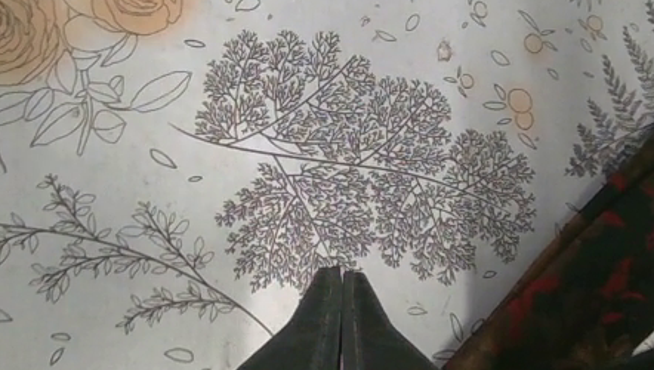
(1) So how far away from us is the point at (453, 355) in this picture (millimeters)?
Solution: 224 millimeters
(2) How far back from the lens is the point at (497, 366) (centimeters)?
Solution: 21.7 centimeters
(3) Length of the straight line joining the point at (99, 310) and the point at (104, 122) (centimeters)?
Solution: 5.4 centimeters
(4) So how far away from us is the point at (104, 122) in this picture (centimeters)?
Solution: 18.9 centimeters
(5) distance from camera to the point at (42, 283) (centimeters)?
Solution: 18.0 centimeters
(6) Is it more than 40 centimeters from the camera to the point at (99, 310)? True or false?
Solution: False
